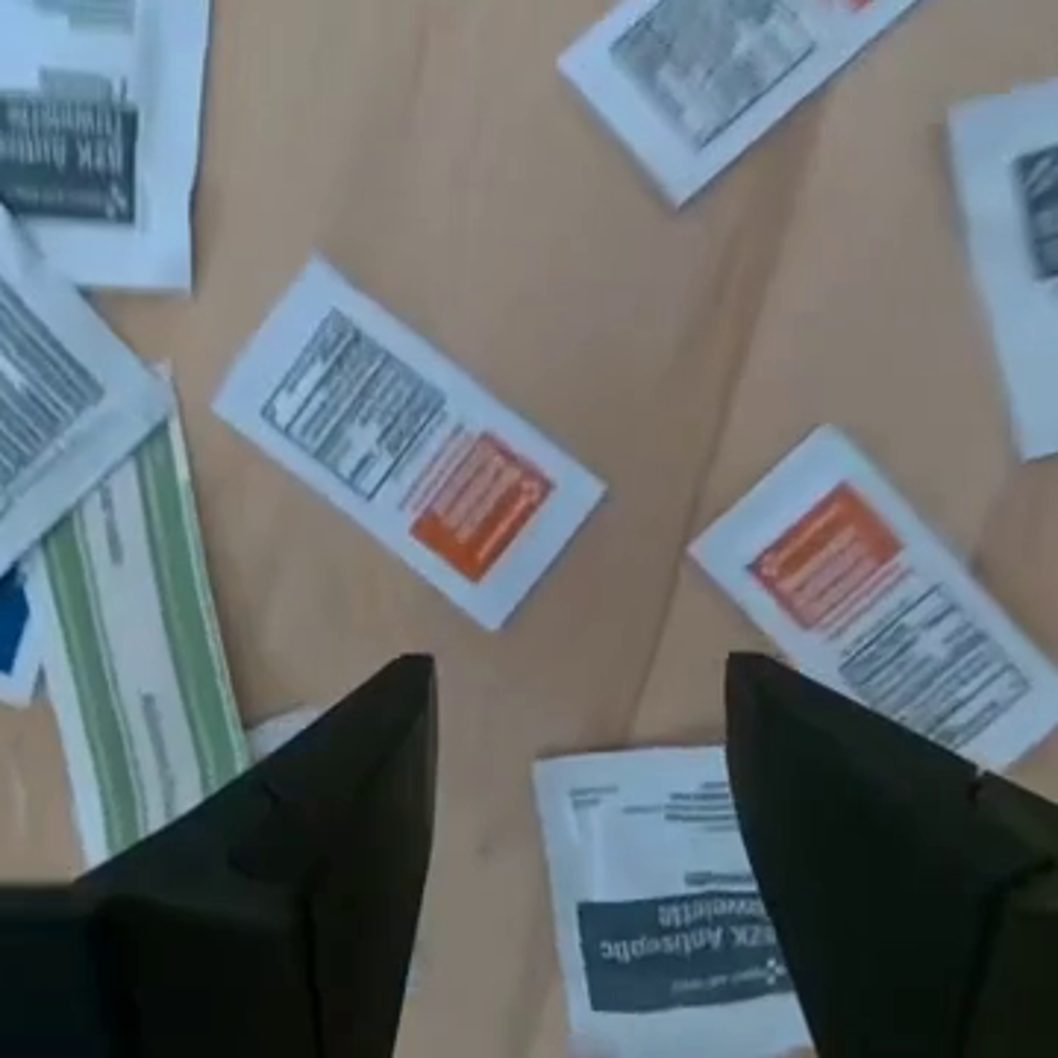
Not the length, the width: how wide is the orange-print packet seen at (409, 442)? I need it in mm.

31

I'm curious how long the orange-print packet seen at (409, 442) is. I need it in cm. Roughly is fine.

6

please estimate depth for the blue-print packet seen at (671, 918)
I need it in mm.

163

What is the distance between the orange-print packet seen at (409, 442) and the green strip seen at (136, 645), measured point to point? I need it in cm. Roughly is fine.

6

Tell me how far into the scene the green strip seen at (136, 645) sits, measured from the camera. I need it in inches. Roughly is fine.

7

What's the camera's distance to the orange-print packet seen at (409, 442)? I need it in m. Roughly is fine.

0.16

